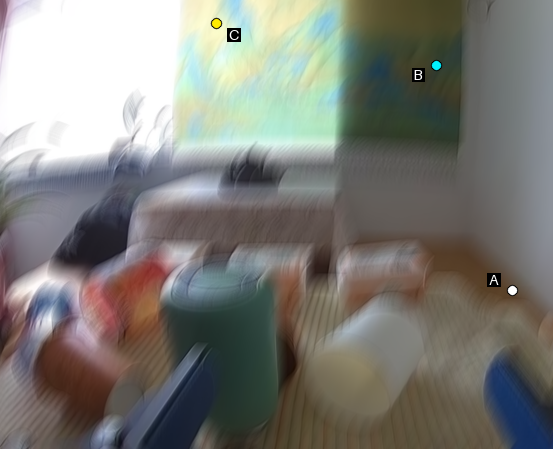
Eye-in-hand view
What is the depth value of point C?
1.74 m
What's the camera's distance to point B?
1.62 m
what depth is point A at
1.18 m
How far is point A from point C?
1.89 m
